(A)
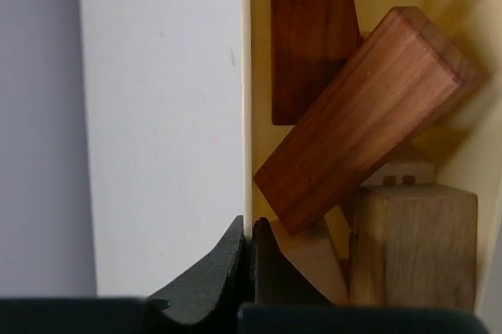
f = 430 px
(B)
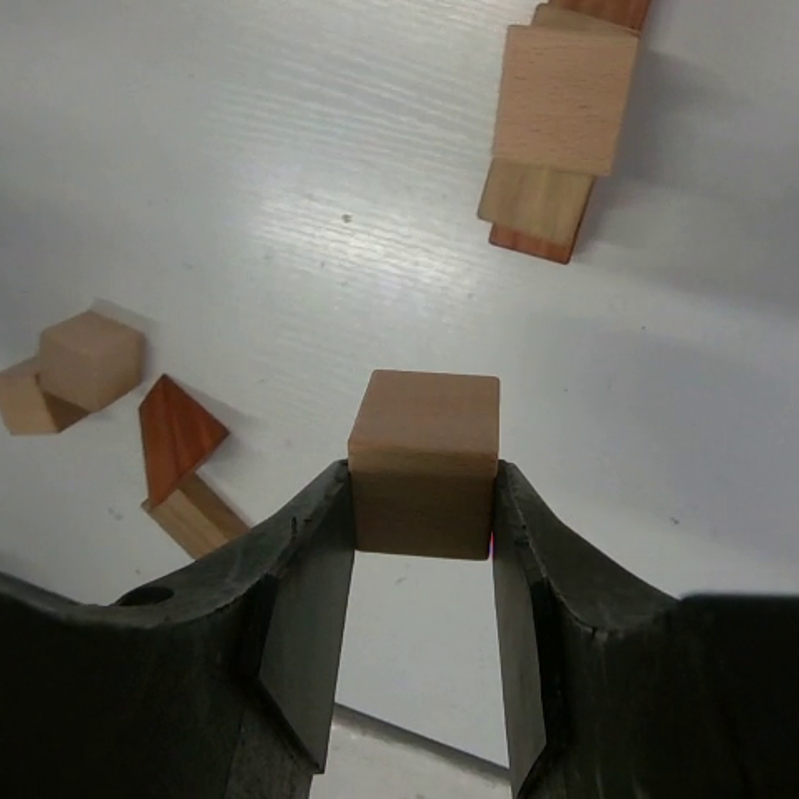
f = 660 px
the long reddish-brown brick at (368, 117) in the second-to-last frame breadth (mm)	28
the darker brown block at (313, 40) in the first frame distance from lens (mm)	133
